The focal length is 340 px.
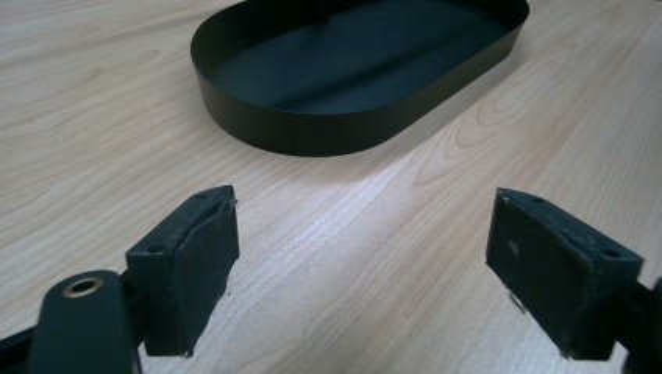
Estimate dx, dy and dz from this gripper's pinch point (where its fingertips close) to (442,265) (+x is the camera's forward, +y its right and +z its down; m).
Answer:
(0.040, 0.041, 0.028)

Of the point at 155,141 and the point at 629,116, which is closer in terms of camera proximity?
the point at 155,141

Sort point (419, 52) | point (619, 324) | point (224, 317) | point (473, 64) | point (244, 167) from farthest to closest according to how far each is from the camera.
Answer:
1. point (419, 52)
2. point (473, 64)
3. point (244, 167)
4. point (224, 317)
5. point (619, 324)

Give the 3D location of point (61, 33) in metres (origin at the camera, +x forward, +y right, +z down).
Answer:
(0.270, -0.216, -0.124)

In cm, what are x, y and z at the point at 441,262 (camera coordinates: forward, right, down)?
(15.4, 5.0, 3.4)

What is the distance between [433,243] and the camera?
0.527 ft

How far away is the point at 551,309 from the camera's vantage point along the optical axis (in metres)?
0.07

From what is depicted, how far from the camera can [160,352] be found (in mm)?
70

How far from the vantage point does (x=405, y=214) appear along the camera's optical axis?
0.17 metres

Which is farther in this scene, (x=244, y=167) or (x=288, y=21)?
(x=288, y=21)

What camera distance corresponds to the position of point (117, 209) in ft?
0.54

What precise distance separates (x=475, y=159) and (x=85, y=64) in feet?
0.91

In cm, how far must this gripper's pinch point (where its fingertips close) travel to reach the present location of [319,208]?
6.0

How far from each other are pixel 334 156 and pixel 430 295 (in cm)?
9.1

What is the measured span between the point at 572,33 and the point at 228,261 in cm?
38.3

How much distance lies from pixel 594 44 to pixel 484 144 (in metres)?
0.20

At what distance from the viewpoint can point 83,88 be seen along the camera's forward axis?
22.5 centimetres

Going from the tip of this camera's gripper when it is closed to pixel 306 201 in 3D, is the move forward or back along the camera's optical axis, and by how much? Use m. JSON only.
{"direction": "forward", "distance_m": 0.060}

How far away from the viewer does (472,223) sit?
0.17 metres

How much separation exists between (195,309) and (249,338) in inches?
2.45

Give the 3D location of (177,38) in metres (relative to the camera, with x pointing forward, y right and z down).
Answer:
(0.275, -0.126, -0.122)

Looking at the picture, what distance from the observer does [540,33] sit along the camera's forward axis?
31.7 centimetres

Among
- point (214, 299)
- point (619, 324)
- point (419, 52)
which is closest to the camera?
point (619, 324)

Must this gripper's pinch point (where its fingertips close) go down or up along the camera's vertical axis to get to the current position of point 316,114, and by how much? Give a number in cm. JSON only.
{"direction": "up", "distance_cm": 4.4}

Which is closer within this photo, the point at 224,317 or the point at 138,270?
the point at 138,270

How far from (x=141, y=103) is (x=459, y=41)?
259 mm

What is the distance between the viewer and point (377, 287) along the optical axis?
0.14m
